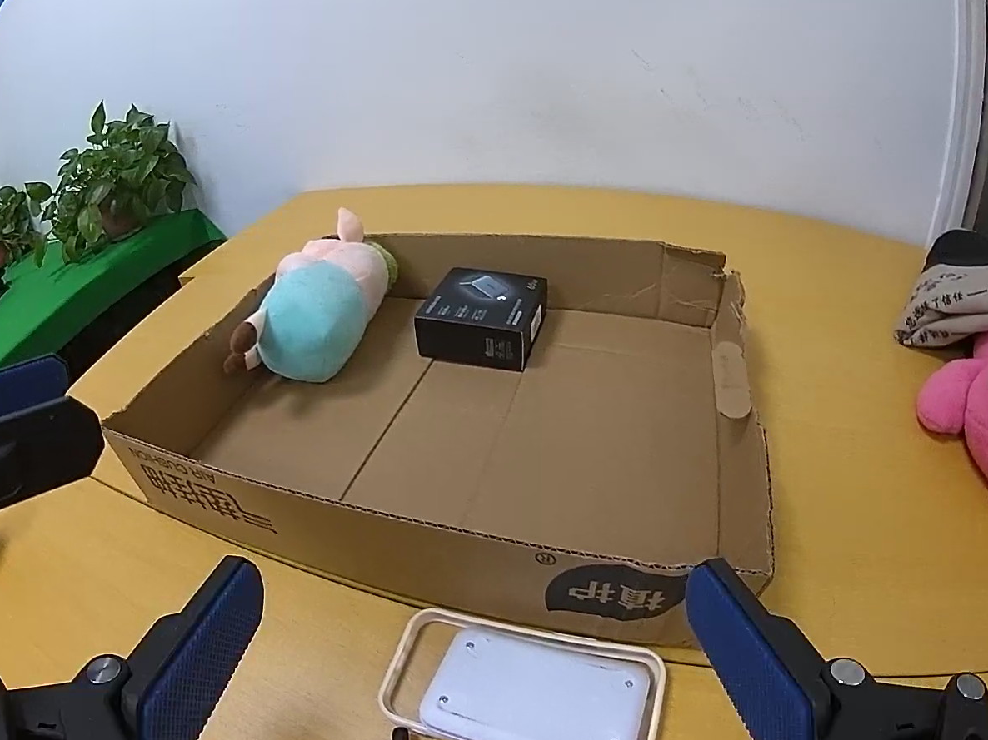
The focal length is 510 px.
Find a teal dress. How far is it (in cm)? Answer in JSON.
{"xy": [316, 316], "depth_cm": 40.0}
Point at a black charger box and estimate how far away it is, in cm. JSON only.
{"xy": [483, 318], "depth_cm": 43.3}
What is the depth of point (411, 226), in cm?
75.0
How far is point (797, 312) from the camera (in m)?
0.490
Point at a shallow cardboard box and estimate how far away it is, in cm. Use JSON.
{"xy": [400, 528], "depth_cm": 24.2}
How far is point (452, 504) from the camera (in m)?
0.342
